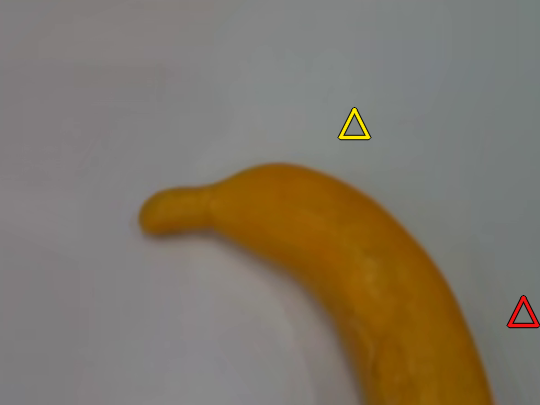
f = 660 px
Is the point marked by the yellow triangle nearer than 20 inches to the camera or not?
yes

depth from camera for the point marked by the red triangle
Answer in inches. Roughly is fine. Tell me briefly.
Maybe 11 inches.

